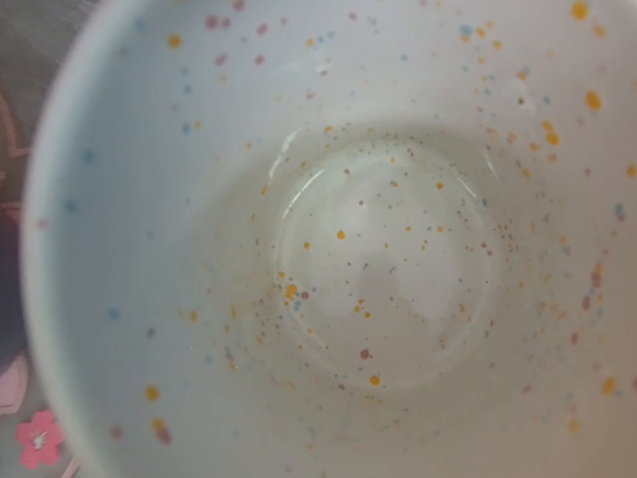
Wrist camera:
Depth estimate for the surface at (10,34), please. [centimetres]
The depth is 18.0 centimetres.
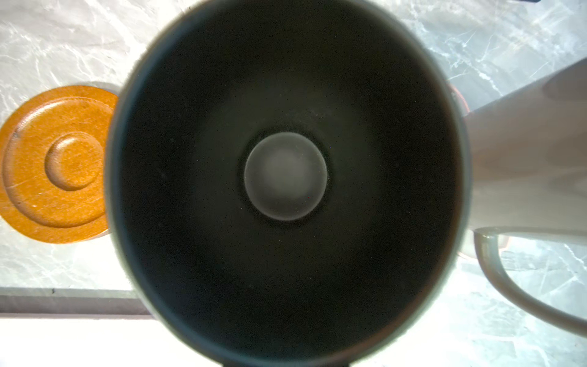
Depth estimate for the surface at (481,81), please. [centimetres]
The depth is 19.3 centimetres.
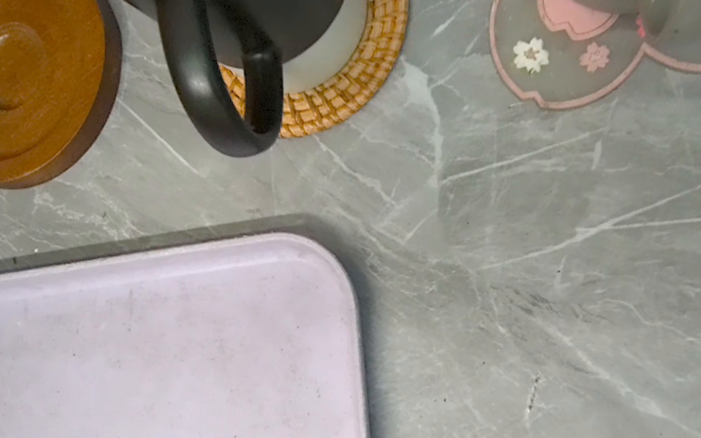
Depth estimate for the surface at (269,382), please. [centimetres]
The depth is 25.2 centimetres.
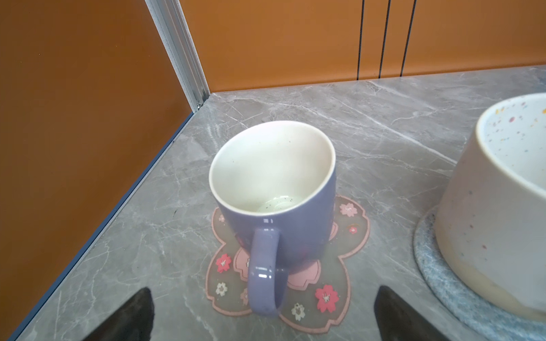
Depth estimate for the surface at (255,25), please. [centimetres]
The depth is 40.9 centimetres.
